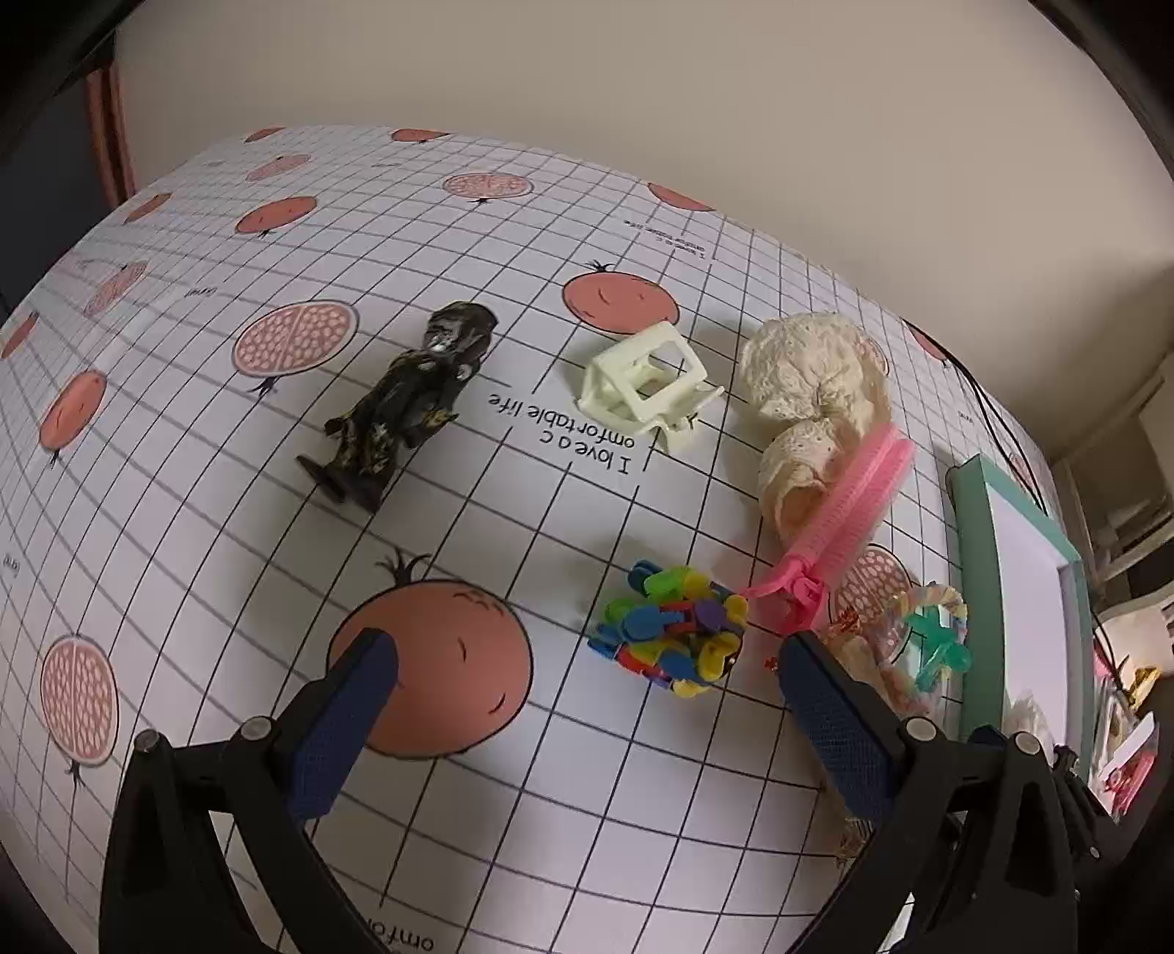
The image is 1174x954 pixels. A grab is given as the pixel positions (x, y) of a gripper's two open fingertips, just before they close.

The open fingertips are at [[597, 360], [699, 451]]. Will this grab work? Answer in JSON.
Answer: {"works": true}

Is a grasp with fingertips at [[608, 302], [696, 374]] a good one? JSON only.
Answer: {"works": false, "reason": "slips"}

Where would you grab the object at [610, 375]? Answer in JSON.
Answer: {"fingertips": [[561, 360], [723, 455]]}

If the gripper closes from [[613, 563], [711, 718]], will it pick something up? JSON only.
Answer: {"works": true}

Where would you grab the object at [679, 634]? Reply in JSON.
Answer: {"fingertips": [[619, 565], [703, 721]]}

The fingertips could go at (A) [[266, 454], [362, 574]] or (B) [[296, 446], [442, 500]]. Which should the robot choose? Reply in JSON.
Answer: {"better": "B", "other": "slips"}

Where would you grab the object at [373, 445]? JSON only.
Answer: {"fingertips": [[368, 382], [468, 487]]}

